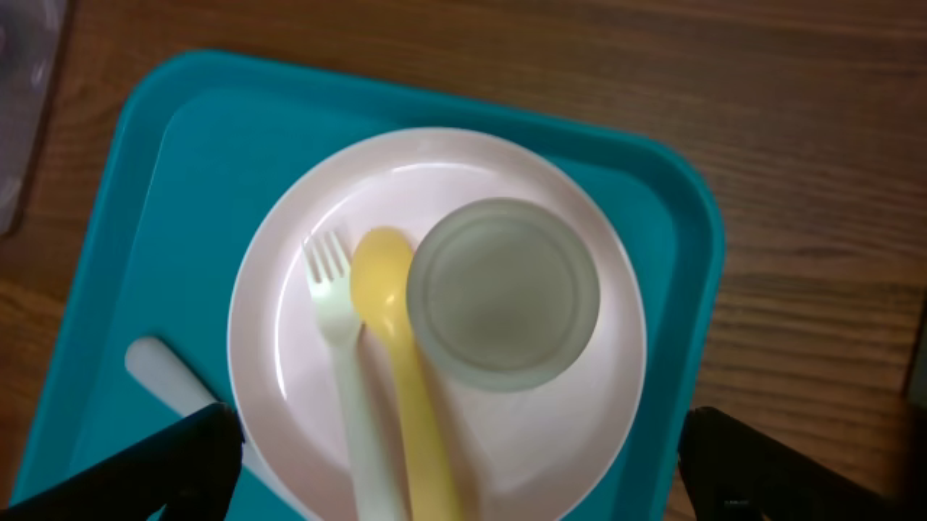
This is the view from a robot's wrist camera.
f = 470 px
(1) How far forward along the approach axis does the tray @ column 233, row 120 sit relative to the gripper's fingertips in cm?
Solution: 18.5 cm
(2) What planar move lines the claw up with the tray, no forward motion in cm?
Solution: 12.2 cm left, 3.4 cm up
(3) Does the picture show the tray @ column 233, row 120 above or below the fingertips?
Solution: above
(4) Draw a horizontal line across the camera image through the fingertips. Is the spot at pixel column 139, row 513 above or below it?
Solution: below
